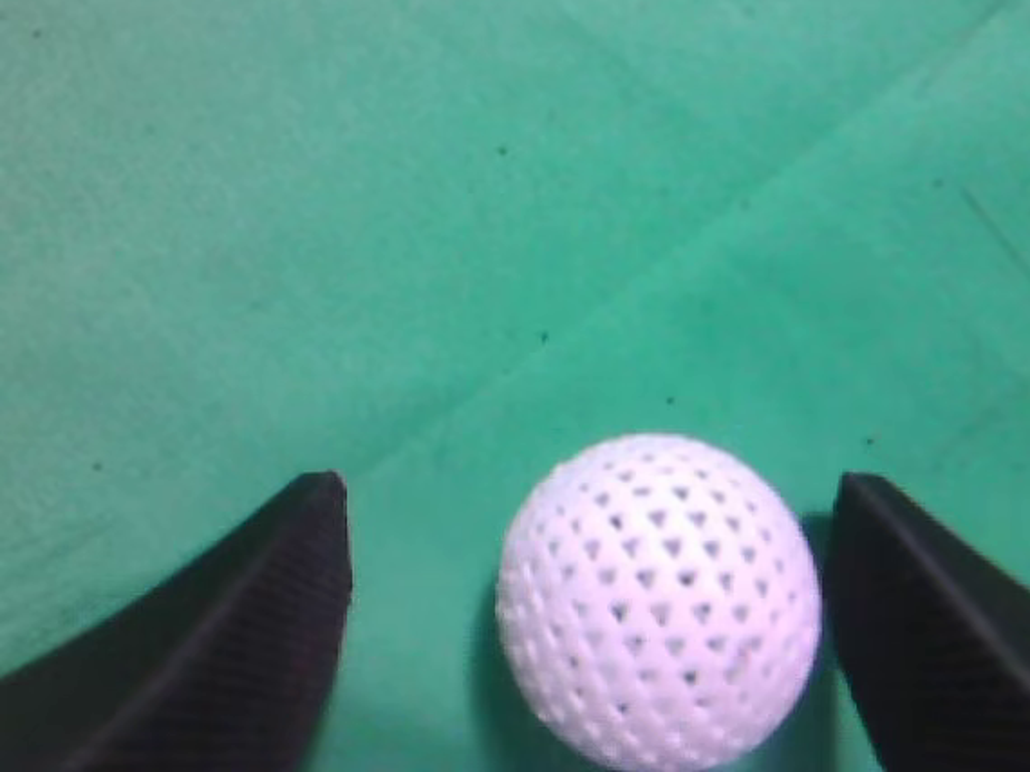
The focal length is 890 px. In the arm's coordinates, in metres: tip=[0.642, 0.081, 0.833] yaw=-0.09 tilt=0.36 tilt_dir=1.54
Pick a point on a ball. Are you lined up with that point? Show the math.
Ball: at (658, 595)
Where the gripper would land: (595, 542)
Error right in the picture ≈ 0.007 m
Error up in the picture ≈ 0.001 m
Picture right, in the arm's axes = (cos(yaw), sin(yaw)) = (cos(-0.09), sin(-0.09)) = (0.996, -0.090)
Picture up, in the arm's axes = (-sin(yaw), cos(yaw)) = (0.090, 0.996)
Move = error right * picture right + error up * picture up = 0.007 * (0.996, -0.090) + 0.001 * (0.090, 0.996) = (0.007, 0.000) m
New position = tip + move = (0.642, 0.081) + (0.007, 0.000) = (0.649, 0.081) m
Distance to move = sqrt(0.007^2 + 0.000^2) = 0.007 m
Lined up (within 0.02 m)? 0.007 < 0.02, so yes
